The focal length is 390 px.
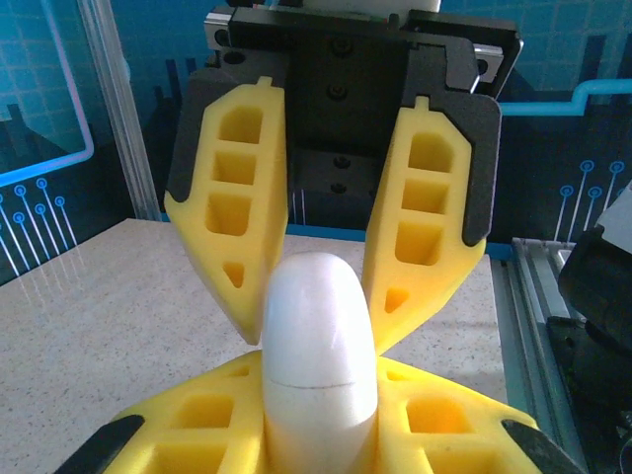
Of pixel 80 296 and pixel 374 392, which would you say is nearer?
pixel 374 392

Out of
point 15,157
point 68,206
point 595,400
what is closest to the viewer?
point 595,400

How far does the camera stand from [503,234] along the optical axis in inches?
24.69

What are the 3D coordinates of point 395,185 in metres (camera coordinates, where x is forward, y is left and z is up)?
(0.094, -0.019, 0.013)

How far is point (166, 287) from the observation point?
55.4 cm

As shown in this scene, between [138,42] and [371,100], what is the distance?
73.5cm

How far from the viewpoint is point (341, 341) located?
2.46 inches

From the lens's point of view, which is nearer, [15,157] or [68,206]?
[15,157]

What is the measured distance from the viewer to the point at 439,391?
6.9cm

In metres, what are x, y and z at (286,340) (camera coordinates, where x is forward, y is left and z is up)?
(0.064, 0.005, -0.017)

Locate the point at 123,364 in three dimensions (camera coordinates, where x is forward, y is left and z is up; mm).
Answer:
(417, 210, -140)

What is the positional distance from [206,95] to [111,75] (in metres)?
0.75

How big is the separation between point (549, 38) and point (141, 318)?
0.65 metres

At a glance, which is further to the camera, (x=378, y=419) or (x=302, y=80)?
(x=302, y=80)

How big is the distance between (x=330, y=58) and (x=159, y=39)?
0.70 metres

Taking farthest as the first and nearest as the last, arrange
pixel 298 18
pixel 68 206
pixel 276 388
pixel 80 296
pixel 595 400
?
pixel 68 206 → pixel 80 296 → pixel 595 400 → pixel 298 18 → pixel 276 388

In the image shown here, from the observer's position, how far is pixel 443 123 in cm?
9.8

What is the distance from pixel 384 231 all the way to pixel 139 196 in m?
0.82

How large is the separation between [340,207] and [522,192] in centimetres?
30.0

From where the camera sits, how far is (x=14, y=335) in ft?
1.55

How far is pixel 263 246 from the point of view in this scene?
9.3 cm

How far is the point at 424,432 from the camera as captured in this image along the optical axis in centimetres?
6.9

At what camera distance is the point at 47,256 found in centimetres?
65.3
